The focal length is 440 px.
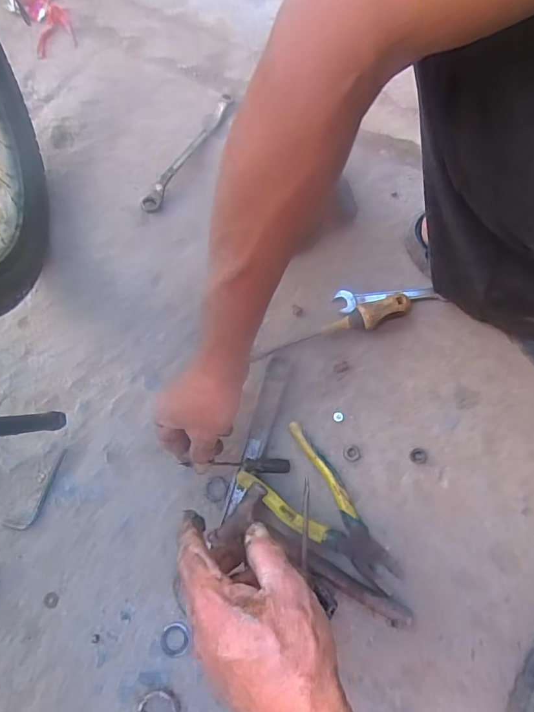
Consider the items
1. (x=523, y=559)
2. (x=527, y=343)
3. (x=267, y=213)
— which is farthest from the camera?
(x=527, y=343)

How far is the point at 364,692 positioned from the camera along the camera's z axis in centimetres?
45.1

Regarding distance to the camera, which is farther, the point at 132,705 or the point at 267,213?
the point at 132,705

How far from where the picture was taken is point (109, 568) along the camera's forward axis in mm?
474

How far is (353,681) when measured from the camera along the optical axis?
45.2 cm

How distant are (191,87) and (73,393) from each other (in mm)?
502

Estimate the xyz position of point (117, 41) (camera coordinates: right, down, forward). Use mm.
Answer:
(-237, -499, 688)

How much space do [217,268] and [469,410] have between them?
371mm

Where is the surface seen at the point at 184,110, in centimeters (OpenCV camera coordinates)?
(-12.6, -37.6, 66.7)

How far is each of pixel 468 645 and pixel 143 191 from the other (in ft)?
2.21

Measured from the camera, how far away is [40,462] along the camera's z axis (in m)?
0.50

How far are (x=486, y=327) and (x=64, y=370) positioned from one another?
52.7 cm

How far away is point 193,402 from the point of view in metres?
0.38

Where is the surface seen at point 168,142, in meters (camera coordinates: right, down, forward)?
(-0.147, -0.319, 0.650)

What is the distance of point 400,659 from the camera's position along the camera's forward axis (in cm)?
46.0

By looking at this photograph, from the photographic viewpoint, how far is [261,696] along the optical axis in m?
0.25

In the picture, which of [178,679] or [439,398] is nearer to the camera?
[178,679]

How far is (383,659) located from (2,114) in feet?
2.50

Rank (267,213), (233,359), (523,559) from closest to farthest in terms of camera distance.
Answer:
(267,213) → (233,359) → (523,559)

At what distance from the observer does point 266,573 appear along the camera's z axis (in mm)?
295

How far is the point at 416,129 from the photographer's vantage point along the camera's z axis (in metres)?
0.63

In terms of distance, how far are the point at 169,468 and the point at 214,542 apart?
101mm

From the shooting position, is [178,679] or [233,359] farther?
[178,679]
